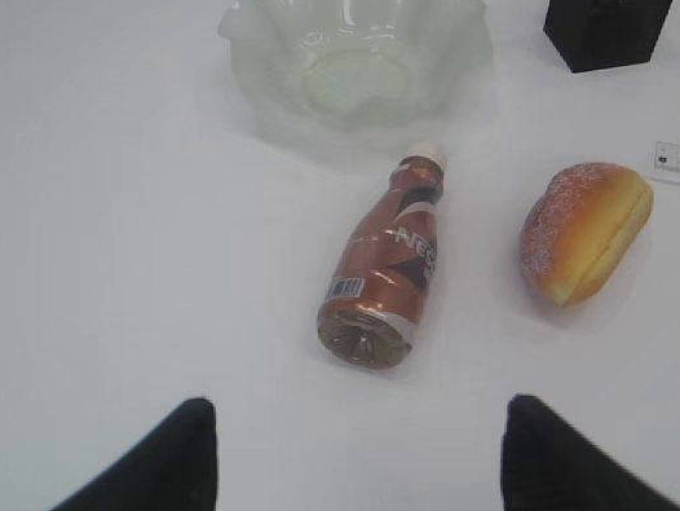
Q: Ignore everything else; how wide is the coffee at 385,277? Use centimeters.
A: About 5.4 cm.
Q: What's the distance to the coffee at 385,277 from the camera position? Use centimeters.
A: About 35.2 cm.
